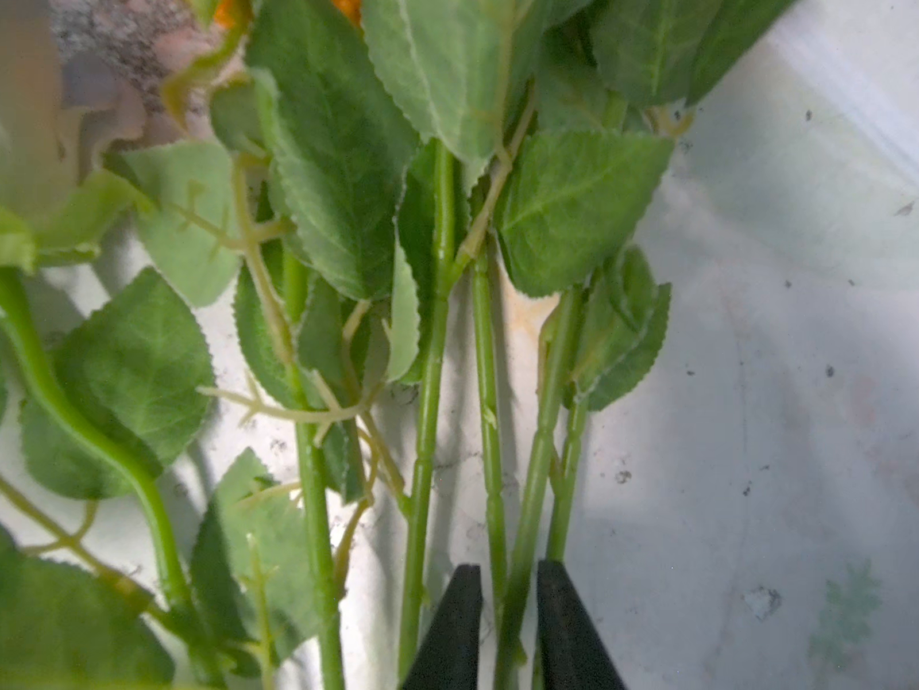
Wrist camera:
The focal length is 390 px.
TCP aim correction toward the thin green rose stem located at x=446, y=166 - Left by 0.5 inches / up by 3.3 inches
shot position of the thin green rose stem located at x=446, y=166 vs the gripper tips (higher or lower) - Higher
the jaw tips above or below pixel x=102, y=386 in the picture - Below
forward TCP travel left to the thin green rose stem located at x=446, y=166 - 1.3 inches
